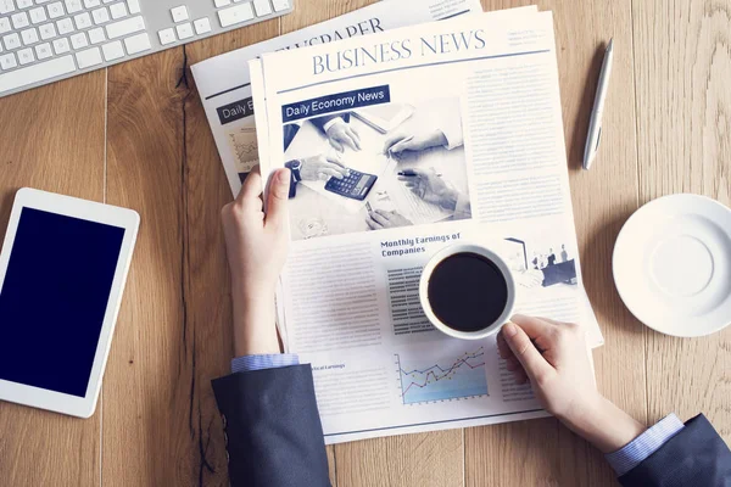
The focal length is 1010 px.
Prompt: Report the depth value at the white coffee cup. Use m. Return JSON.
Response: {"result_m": 0.929}

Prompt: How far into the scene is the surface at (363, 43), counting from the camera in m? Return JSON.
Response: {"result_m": 0.997}

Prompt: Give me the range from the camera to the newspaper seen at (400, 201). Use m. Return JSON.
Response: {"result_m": 1.002}

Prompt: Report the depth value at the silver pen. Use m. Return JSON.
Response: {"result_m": 0.997}

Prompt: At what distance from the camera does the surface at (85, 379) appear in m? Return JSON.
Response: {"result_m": 1.025}

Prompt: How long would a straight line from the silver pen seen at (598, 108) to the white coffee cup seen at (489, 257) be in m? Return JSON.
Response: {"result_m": 0.199}

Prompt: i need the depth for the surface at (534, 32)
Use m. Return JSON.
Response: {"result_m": 1.000}

